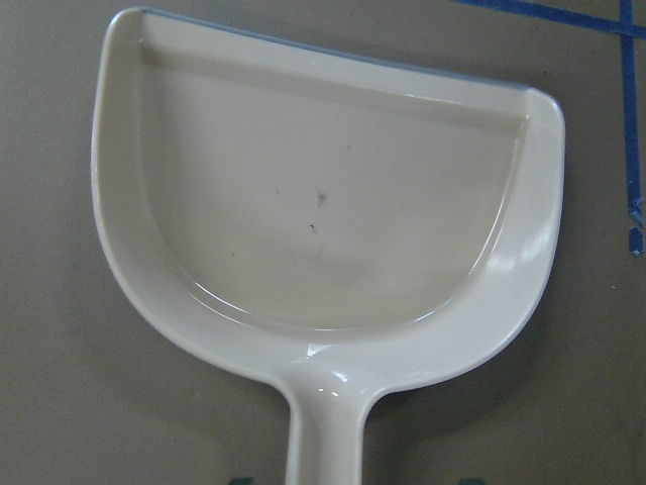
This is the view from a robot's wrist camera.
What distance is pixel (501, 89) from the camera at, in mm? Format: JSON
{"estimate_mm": 287}

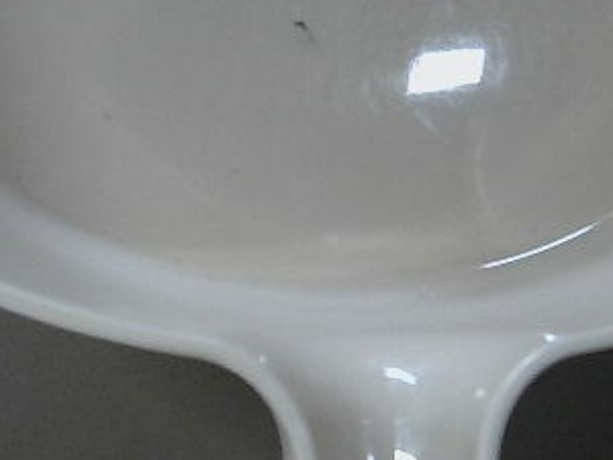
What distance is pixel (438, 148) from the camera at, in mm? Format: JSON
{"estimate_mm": 209}

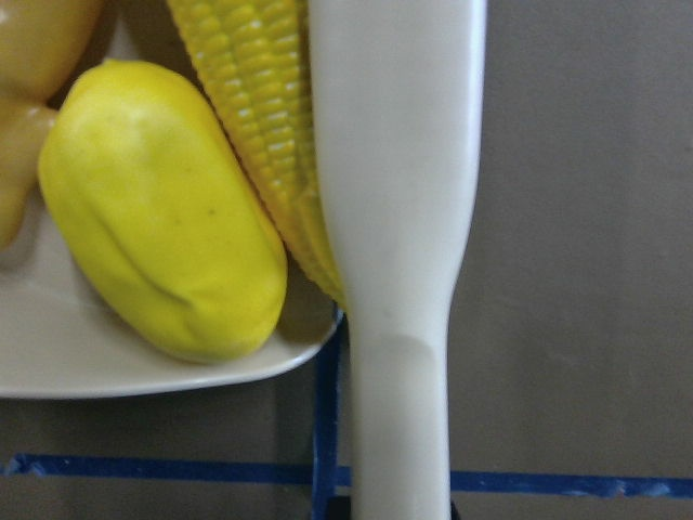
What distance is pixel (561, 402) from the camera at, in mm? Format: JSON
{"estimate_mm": 205}

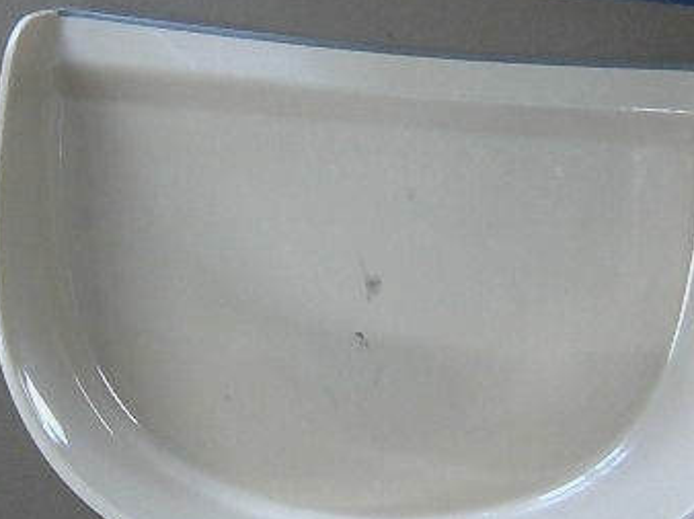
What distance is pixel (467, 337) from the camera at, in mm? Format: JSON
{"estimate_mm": 297}

